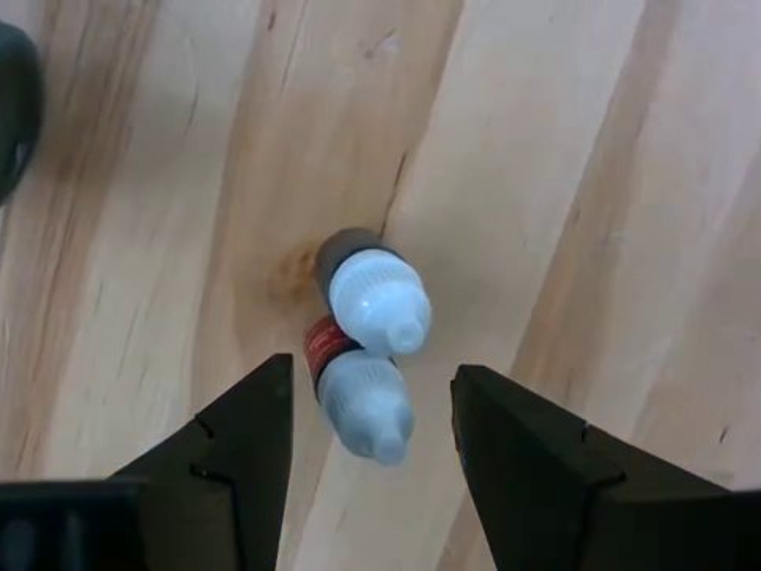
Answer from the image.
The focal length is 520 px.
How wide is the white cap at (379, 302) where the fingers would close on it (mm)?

16 millimetres.

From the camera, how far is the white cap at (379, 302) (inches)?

3.6 inches.

